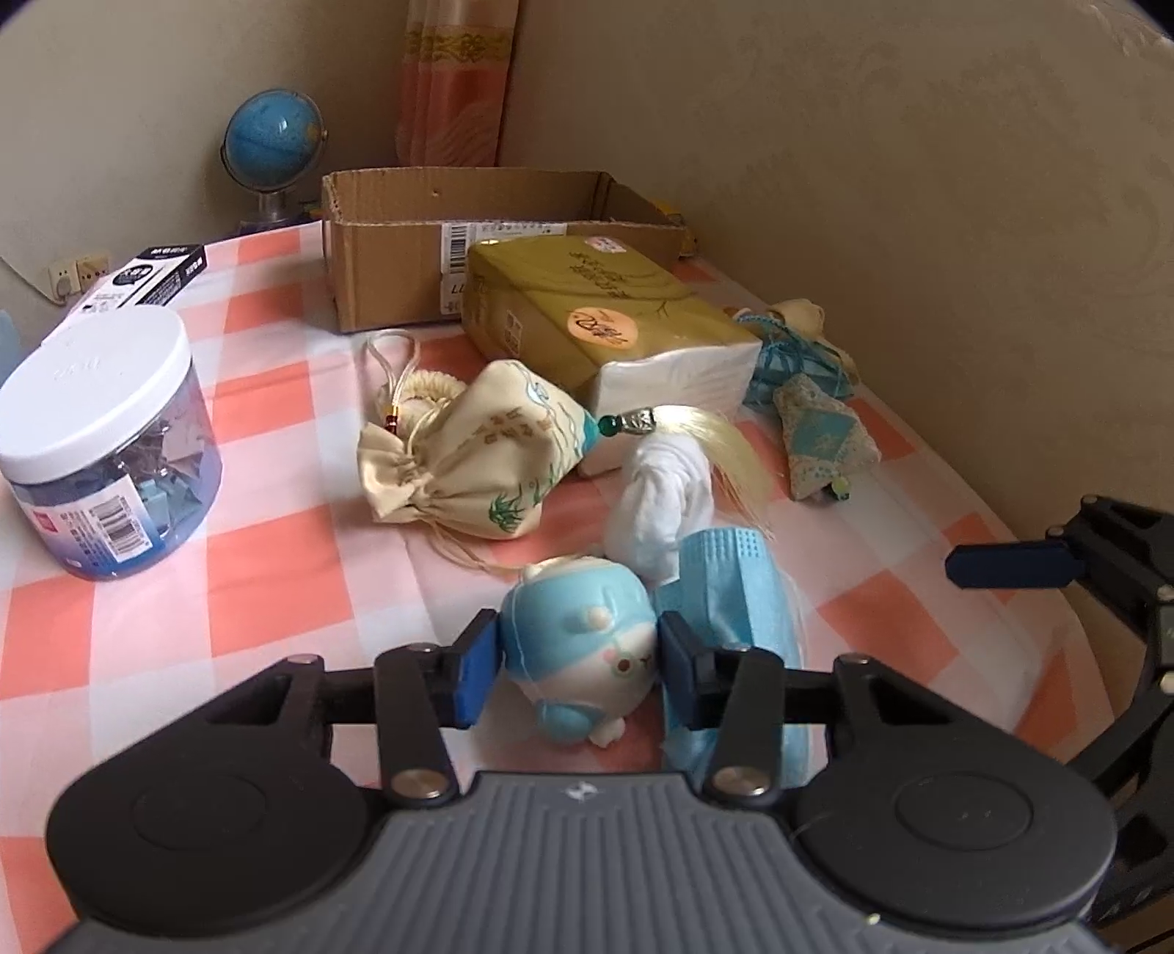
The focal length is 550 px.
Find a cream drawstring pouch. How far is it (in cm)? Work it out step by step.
Position in the image: (475, 468)
Edges: (373, 514), (585, 410)
Size in pixels = √((585 − 373)² + (514 − 410)²) = 236 px
True size ≈ 8.0 cm
Distance from the camera = focal length × true size / size in pixels = 550 × 8.0 / 236 = 18.6 cm
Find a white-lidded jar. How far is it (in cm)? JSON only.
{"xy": [144, 472], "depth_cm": 14.7}
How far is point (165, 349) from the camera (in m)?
0.151
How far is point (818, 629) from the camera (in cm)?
19.9
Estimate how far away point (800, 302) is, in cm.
29.4
